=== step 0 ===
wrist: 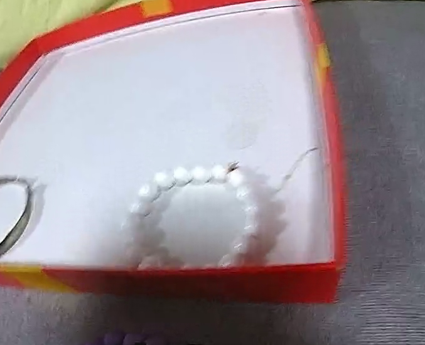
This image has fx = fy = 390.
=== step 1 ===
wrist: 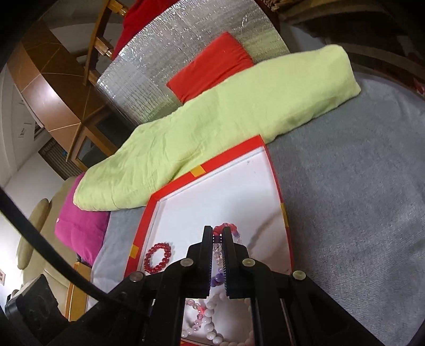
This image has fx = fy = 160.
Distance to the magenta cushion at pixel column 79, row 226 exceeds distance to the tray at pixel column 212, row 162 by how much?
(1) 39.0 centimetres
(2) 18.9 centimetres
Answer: 2
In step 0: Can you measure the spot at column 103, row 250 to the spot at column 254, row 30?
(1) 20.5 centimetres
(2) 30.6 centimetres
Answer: 1
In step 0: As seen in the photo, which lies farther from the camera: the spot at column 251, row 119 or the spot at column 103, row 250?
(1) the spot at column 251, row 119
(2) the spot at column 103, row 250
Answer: 1
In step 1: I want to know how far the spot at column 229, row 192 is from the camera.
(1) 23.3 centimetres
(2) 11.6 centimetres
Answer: 1
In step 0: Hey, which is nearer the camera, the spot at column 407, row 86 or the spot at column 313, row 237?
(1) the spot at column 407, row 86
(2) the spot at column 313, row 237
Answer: 2
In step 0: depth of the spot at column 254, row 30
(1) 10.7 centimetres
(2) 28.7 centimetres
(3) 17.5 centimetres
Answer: 2
